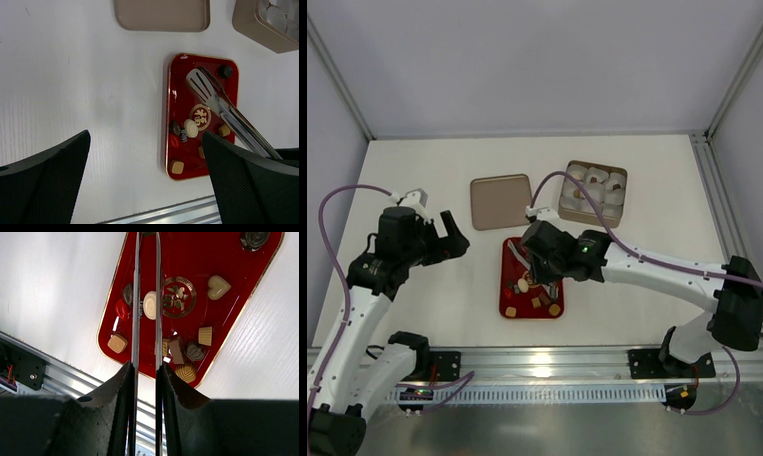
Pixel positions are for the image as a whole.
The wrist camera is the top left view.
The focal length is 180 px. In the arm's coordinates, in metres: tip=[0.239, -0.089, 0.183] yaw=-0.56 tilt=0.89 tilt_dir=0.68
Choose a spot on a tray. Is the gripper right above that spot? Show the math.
Tray: at (177, 98)
Spot straight below the gripper: (108, 119)
Error right in the image ≈ 0.132 m
Error up in the image ≈ 0.037 m
Image right, in the arm's axes = (cos(yaw), sin(yaw)) = (cos(-0.56), sin(-0.56)) = (0.847, -0.531)
Image up, in the arm's axes = (-sin(yaw), cos(yaw)) = (0.531, 0.847)
Move = error right * image right + error up * image up = 0.132 * (0.847, -0.531) + 0.037 * (0.531, 0.847) = (0.131, -0.039) m
Target = tip + move = (0.239, -0.089) + (0.131, -0.039) = (0.370, -0.128) m
Length of the move = sqrt(0.131^2 + (-0.039)^2) = 0.137 m
Lined up (within 0.02 m)? 0.137 >= 0.02, so no
